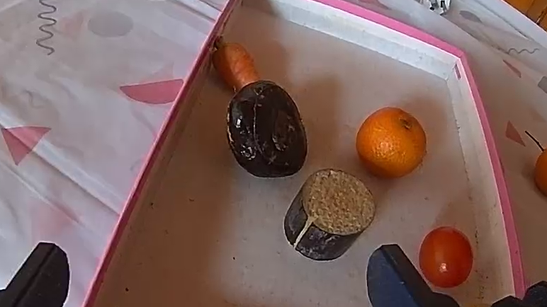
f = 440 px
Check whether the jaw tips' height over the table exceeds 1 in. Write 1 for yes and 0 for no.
1
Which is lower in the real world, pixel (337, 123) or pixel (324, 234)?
Pixel (337, 123)
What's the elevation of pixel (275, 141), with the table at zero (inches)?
1.0 in
